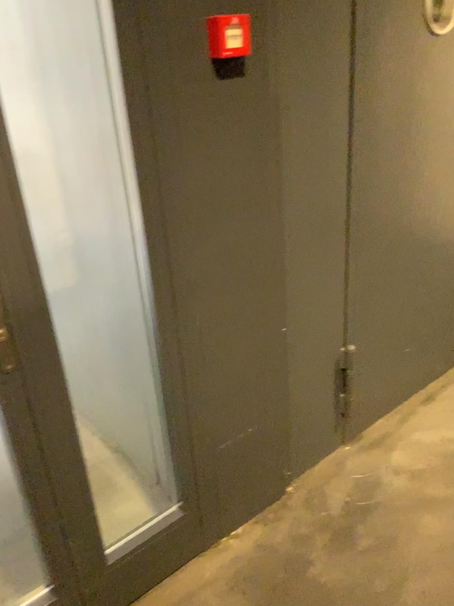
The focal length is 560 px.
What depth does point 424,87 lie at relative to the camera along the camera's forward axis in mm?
1965

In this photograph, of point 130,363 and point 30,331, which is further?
point 130,363

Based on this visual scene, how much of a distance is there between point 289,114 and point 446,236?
1125mm

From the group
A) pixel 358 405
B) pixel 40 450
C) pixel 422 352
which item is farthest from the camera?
pixel 422 352

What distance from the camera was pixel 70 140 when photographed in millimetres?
1673

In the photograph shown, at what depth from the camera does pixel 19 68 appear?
1.79 m

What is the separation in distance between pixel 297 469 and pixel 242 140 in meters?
1.23

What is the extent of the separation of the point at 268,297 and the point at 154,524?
76cm

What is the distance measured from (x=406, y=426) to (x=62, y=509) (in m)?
1.47

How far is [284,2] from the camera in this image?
1428 millimetres

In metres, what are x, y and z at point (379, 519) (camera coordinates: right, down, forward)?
(0.52, 0.73, 1.89)

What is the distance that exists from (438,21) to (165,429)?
5.33ft

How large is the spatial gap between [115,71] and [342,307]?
3.84 ft

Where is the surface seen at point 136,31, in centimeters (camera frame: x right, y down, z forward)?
(-19, -57, 117)

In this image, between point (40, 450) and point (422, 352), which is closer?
point (40, 450)

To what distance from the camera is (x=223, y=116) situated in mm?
1388

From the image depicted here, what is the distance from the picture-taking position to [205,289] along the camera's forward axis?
151 cm

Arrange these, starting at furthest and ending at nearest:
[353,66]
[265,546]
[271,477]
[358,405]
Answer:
[358,405] → [271,477] → [265,546] → [353,66]

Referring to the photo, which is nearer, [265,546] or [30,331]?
[30,331]

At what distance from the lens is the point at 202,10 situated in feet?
4.14

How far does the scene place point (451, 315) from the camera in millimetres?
2630

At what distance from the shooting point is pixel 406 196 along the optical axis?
2072mm

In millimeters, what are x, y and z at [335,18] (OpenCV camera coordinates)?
(303, -798, 1566)
